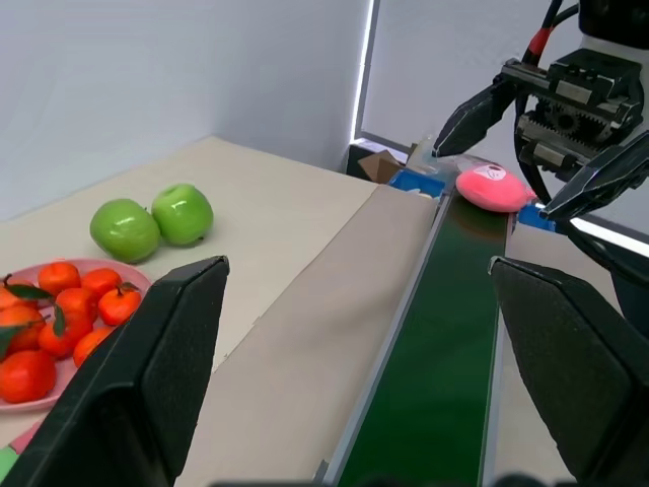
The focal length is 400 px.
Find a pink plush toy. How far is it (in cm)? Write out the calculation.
Position in the image: (492, 188)
Opposite edges: (464, 171), (522, 206)
Span in pixels = √((522 - 464)² + (206 - 171)²) = 68 px
Real span ≈ 10.3 cm
Depth = focal length × real span / span in pixels = 400 × 10.3 / 68 = 60.6 cm
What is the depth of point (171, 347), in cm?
6.7
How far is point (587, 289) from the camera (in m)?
0.08
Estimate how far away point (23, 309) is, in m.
0.36
